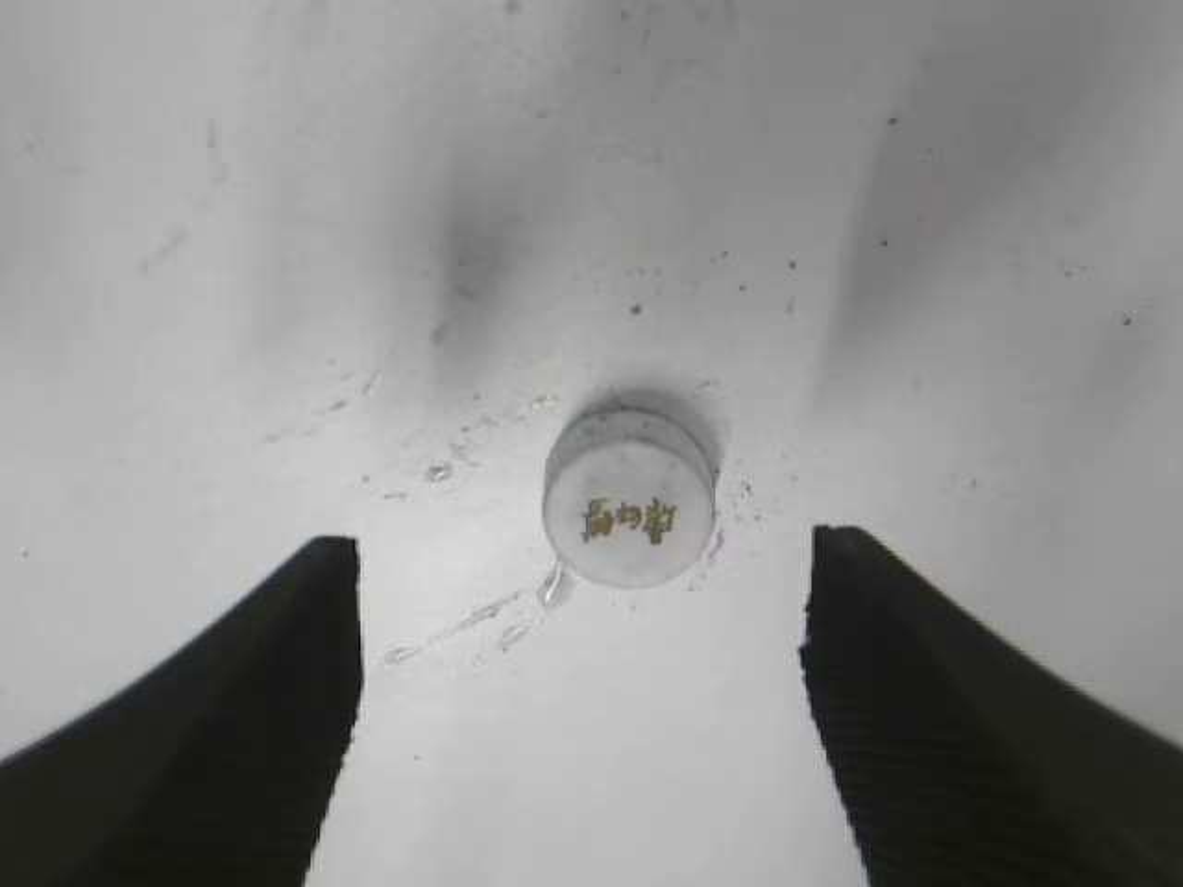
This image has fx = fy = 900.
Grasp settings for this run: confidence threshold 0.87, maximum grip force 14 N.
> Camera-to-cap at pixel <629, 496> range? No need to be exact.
Around 146 millimeters
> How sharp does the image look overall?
Somewhat soft and slightly blurry
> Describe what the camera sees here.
A round white object with gold-brown markings on top sits on a pale, scuffed surface dotted with small dark specks. Two dark, ridged gripper fingers reach in from the lower left and lower right. Soft grey shadows fall across the upper part of the view.
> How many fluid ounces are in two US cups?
16 fluid ounces
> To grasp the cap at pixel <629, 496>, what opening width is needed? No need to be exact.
Around 28 millimeters
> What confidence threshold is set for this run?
0.87
